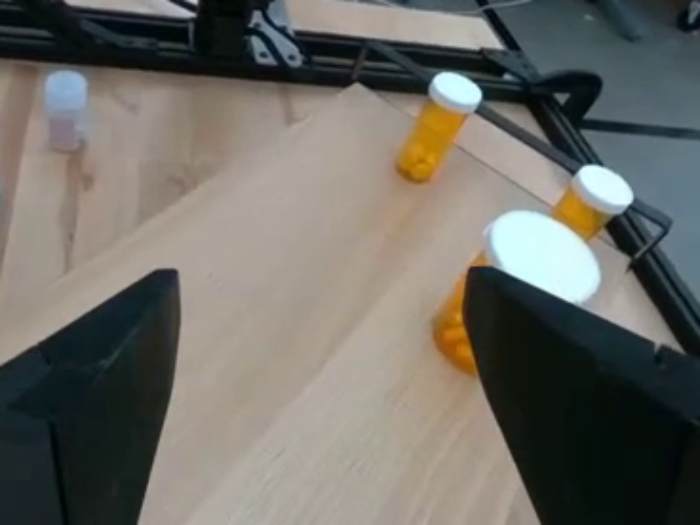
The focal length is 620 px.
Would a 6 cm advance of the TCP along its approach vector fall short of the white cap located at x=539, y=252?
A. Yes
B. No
A.
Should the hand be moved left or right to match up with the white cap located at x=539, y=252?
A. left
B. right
B.
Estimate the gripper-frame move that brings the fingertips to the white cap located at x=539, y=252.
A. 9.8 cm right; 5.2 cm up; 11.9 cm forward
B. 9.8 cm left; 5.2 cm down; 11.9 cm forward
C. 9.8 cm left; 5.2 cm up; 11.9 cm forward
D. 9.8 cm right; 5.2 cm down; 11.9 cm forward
D.
